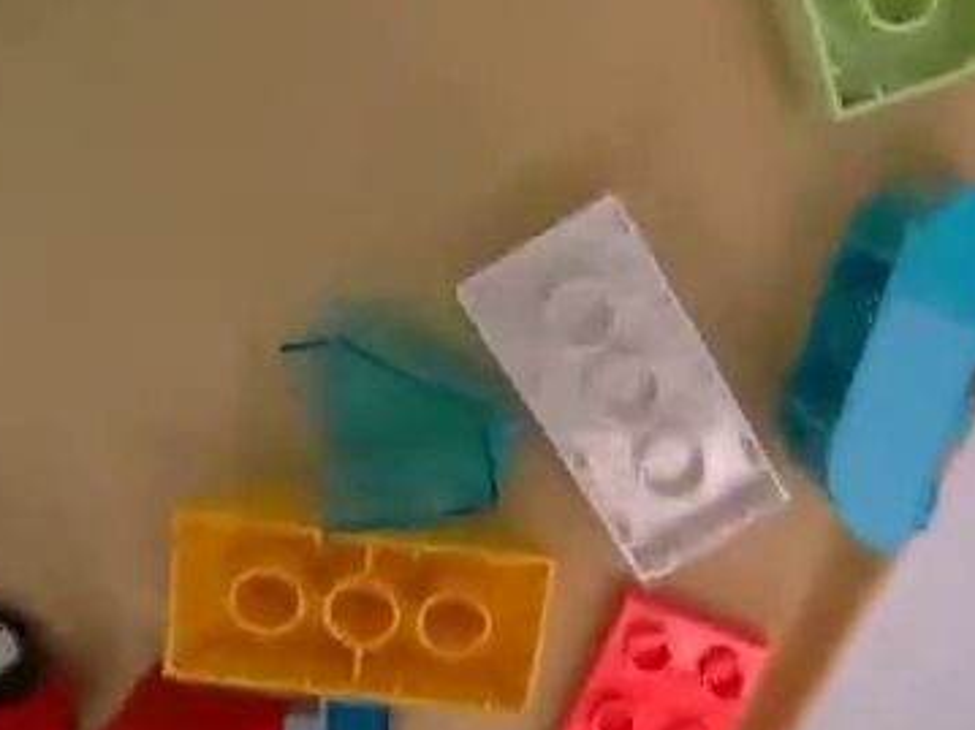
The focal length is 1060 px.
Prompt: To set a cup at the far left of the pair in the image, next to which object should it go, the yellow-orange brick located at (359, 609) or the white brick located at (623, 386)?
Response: The yellow-orange brick.

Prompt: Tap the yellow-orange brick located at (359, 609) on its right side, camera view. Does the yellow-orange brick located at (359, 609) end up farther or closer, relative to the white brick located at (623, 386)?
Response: Farther.

